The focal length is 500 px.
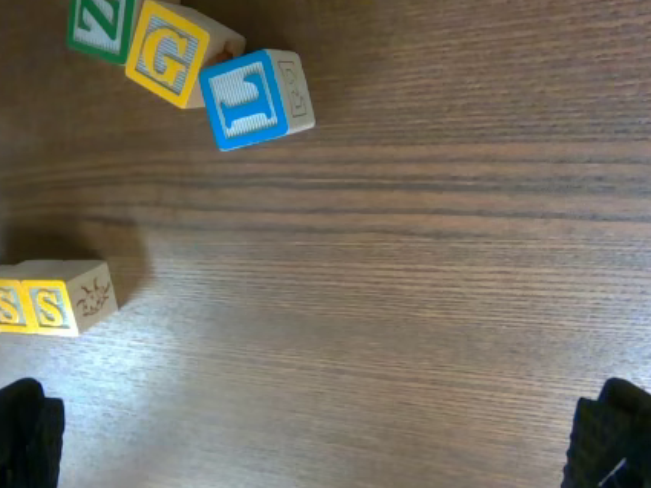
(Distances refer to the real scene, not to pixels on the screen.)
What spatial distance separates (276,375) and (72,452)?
17.3 centimetres

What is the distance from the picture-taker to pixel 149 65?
0.599ft

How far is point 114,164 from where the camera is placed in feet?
0.78

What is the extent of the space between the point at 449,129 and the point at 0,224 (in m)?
0.25

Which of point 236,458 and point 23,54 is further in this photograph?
point 236,458

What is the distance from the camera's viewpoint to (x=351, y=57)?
0.624 feet

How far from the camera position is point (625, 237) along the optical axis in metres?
0.18

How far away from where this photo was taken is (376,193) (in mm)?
204

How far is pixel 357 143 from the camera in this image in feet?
0.66

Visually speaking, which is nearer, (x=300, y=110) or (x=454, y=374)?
(x=300, y=110)

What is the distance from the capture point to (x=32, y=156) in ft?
0.83

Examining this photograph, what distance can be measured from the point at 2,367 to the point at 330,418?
0.737 feet

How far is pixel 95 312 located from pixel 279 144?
13.3cm

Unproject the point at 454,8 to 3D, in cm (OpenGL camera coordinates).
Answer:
(4.5, 8.3, -17.5)

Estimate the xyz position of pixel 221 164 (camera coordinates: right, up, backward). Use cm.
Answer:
(-4.7, 3.6, -22.1)

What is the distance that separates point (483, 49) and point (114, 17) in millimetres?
137

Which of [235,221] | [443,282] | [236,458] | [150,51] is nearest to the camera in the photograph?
[150,51]

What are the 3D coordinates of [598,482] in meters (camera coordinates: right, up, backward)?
(0.047, -0.041, -0.089)

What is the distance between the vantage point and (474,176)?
191mm

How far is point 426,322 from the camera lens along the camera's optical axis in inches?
8.47

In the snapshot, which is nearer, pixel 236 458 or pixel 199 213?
pixel 199 213

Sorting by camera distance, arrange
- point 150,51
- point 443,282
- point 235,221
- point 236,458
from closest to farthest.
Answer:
1. point 150,51
2. point 443,282
3. point 235,221
4. point 236,458

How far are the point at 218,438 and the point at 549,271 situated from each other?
19.1 centimetres
